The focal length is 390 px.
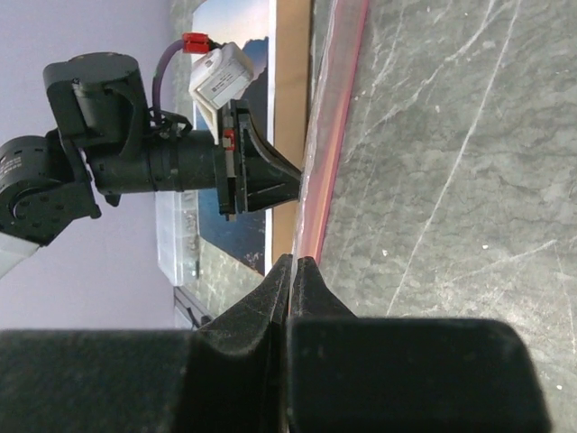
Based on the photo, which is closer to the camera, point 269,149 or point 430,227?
point 430,227

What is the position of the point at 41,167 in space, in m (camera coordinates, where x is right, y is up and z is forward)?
(-0.198, 0.040, 0.326)

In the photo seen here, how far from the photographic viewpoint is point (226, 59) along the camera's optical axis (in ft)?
0.981

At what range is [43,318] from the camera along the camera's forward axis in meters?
0.801

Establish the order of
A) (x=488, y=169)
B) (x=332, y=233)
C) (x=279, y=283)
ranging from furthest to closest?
(x=332, y=233), (x=488, y=169), (x=279, y=283)

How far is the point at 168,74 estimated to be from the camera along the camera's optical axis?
32.84 inches

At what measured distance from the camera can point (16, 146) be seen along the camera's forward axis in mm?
344

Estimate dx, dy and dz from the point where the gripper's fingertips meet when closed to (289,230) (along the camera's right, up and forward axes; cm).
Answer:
(-0.2, 0.1, 32.4)

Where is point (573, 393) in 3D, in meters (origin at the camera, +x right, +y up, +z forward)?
(0.172, -0.107, 0.224)

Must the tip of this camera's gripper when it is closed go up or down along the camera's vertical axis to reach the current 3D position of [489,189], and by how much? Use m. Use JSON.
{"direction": "up", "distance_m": 0.036}

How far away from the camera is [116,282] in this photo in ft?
2.825

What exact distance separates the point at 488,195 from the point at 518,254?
0.145 feet

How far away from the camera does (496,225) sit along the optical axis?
0.844 feet

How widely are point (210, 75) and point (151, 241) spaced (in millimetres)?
652

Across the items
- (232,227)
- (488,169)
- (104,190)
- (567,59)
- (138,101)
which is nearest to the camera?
(567,59)

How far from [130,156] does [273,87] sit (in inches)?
8.27

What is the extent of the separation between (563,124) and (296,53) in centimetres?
29.2

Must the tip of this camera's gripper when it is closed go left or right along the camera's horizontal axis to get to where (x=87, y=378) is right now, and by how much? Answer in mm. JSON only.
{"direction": "left", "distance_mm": 20}

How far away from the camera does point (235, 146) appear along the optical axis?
0.342 m

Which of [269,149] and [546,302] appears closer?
[546,302]

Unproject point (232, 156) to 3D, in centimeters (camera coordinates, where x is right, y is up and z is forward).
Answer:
(-4.9, 5.2, 34.5)

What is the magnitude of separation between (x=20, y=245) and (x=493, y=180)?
0.378 meters

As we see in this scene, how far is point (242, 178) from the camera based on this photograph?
0.363 meters

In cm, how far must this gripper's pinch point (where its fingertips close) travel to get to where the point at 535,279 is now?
17.8

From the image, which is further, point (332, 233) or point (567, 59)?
point (332, 233)

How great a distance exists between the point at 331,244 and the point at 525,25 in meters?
0.258

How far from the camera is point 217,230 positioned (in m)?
0.671
